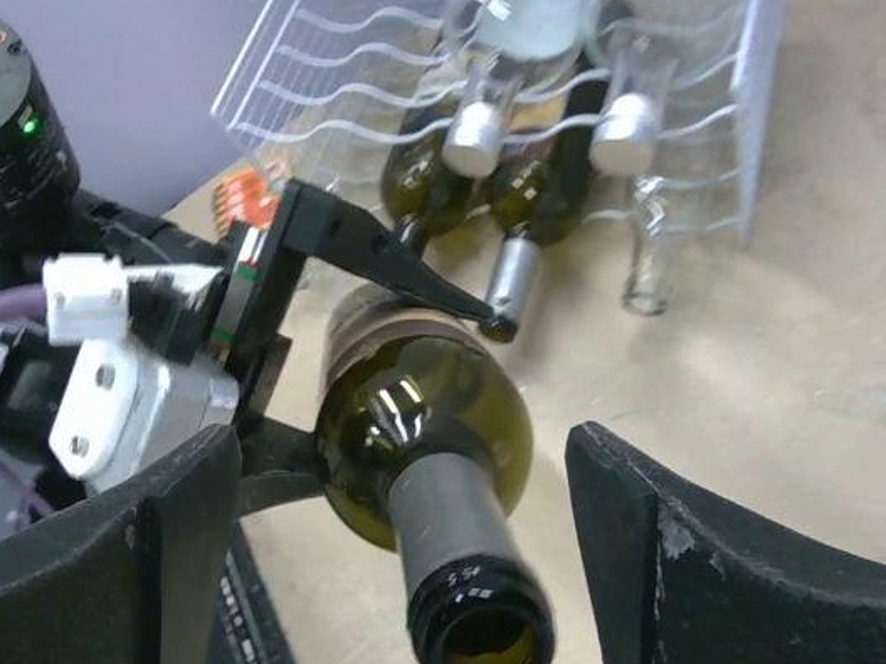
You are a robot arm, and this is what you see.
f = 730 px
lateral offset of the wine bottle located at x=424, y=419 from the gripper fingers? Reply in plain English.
Estimate: 0.6 centimeters to the right.
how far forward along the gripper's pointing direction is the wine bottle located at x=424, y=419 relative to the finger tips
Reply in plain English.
3.6 centimeters.
